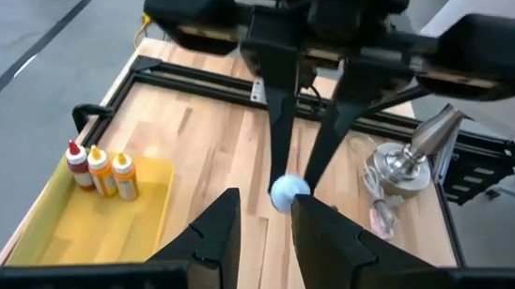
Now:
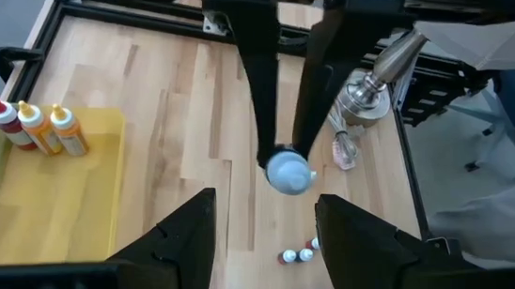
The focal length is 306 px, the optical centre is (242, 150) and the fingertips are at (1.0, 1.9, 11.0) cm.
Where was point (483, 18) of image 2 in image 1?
[496, 92]
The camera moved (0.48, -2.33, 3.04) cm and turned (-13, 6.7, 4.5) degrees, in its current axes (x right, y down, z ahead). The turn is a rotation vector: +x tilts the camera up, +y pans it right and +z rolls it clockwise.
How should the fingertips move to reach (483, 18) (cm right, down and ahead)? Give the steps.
Same point in image 1: (496, 92)
Lens distortion: small
Corrected for the turn = (496, 92) rotated by (13, -6.7, -4.5) degrees = (449, 5)
Parallax in x = 449 - 483 = -34 px
Pixels from centre = 449 - 242 = 207 px
Depth = (focal length * move right - pixels from centre * move ahead) / parallax = (306 * 0.48 - 207 * 3.04) / (-34) = (146.88 - 629.28) / (-34) = -482.4 / (-34) = 14.2 cm
Right of the camera ≈ 11.4 cm
Down from the camera ≈ -6.2 cm
Offset = (right, down, depth) - fingertips = (11.4, -6.2, 14.2) - (1.0, 1.9, 11.0) = (10.4, -8.1, 3.2) cm
Between the fingers? no
